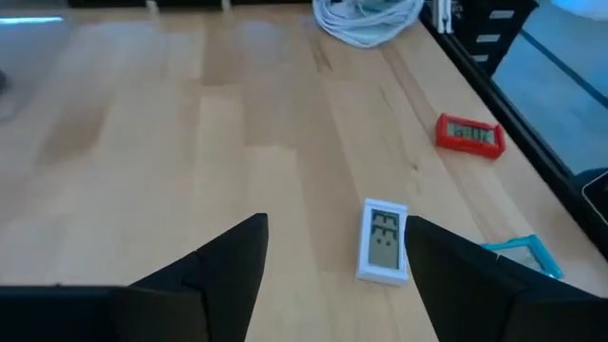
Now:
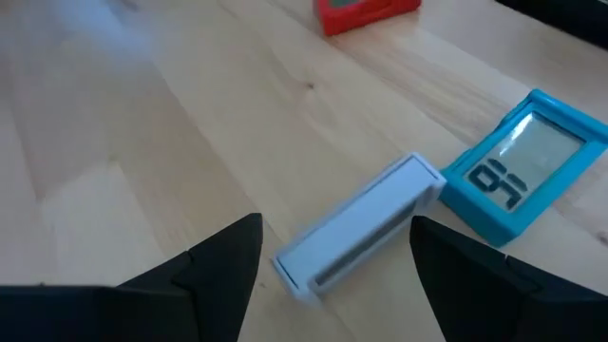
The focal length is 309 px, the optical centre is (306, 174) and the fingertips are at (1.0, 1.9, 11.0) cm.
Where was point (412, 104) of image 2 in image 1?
[466, 207]
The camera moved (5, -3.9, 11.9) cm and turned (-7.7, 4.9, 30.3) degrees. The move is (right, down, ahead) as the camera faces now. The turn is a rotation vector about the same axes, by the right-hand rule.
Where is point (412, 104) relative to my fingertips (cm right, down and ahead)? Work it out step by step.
Match in image 1: (466, 207)
Lens distortion: small, but there's too little parallax to triangulate reliably
Estimated depth ≈ 15.7 cm
Right of the camera = (x − centre x) × depth / focal length = (412 − 306) × 15.7 / 309 = 5.4 cm
Down from the camera = (y − centre y) × depth / focal length = (104 − 174) × 15.7 / 309 = -3.6 cm
Offset = (right, down, depth) − fingertips = (5.4, -3.6, 15.7) − (1.0, 1.9, 11.0) = (4.4, -5.5, 4.7) cm
Between the fingers? no
